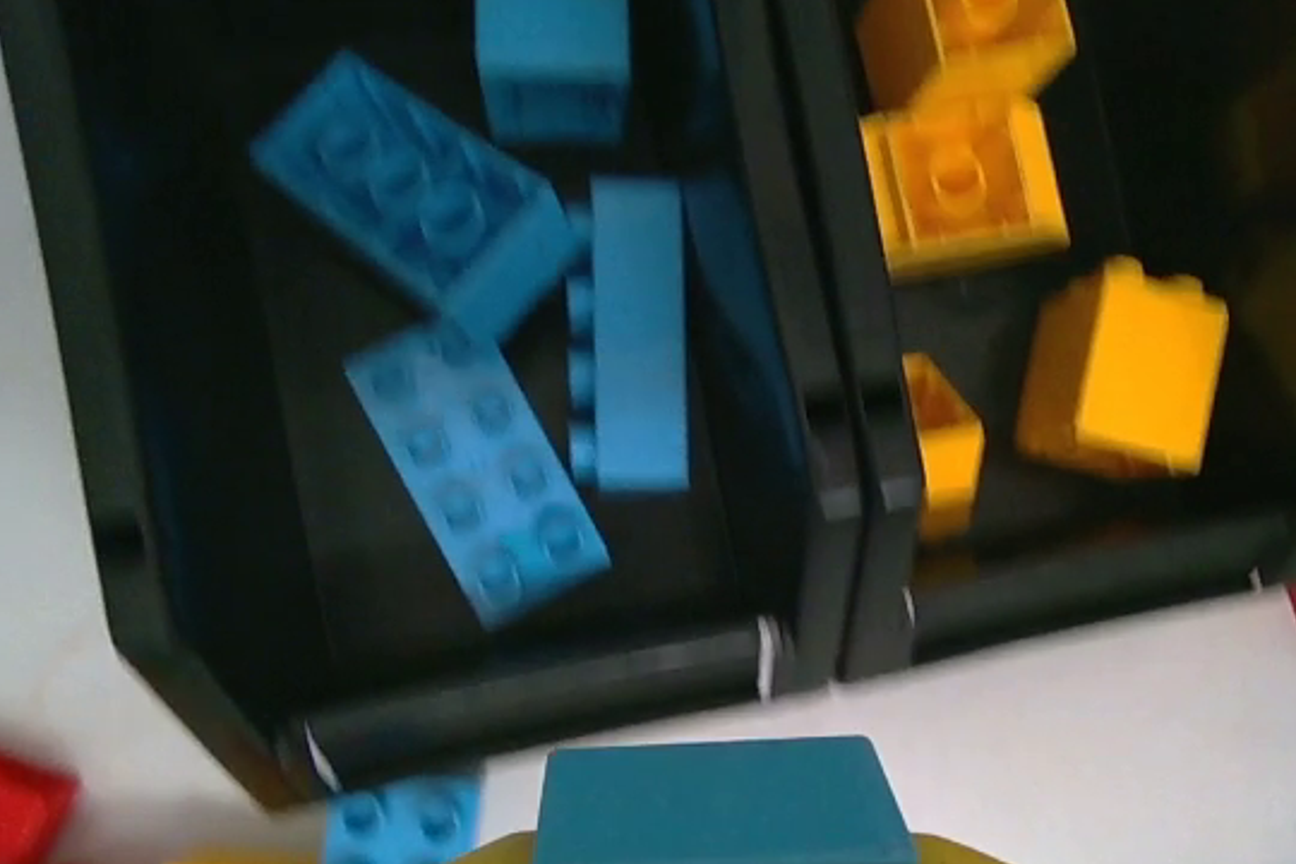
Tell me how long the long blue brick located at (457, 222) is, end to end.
Approximately 0.067 m.
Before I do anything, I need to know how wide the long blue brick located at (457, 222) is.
Approximately 0.032 m.
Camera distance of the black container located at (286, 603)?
Approximately 0.197 m.
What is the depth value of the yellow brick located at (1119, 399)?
Approximately 0.212 m.
